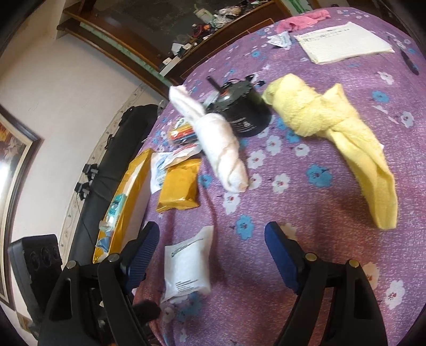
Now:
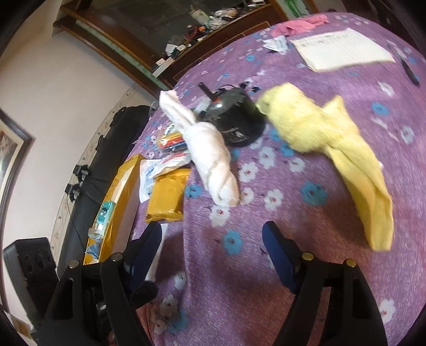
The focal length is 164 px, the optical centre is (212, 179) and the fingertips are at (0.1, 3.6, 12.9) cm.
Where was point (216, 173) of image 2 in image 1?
[225, 160]
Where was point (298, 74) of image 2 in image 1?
[302, 67]
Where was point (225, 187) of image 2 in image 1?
[234, 173]
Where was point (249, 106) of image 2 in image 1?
[255, 97]
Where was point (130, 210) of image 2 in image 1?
[141, 202]
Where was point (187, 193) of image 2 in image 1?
[199, 182]
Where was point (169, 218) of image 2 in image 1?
[180, 206]
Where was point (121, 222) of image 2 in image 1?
[132, 214]
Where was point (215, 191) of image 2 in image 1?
[224, 177]
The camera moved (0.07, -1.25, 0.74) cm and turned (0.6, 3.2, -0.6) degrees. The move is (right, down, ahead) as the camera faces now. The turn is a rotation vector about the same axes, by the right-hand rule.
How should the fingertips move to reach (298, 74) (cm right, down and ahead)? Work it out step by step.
Same point in image 1: (302, 67)
Lens distortion: too large to triangulate
Depth by eye ≈ 18.4 cm
Right of the camera ≈ 13.1 cm
Down from the camera ≈ -15.7 cm
Offset = (right, down, depth) - fingertips = (13.1, -15.7, 18.4) - (0.1, 3.6, 12.9) = (13.0, -19.3, 5.5) cm
Between the fingers? no
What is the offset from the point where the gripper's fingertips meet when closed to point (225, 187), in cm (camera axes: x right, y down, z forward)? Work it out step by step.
Same point in image 1: (234, 173)
Lens distortion: small
Without the rotation = (234, 173) rotated by (-0.6, -3.2, 0.6) degrees = (225, 175)
Shift in y = 175 - 187 = -12 px
Pixels from centre = 175 - 179 = -4 px
Depth = (focal length · move down - pixels from centre · move ahead) / shift = (164 · (-1.25) - (-4) · 0.74) / (-12) = (-205 - (-2.96)) / (-12) = -202.04 / (-12) = 16.8 cm
Right of the camera = (x - centre x) · depth / focal length = (225 - 212) · 16.8 / 164 = 1.3 cm
Down from the camera = (y - centre y) · depth / focal length = (187 - 179) · 16.8 / 164 = 0.8 cm
Offset = (right, down, depth) - fingertips = (1.3, 0.8, 16.8) - (0.1, 3.6, 12.9) = (1.2, -2.8, 3.9) cm
Between the fingers? no
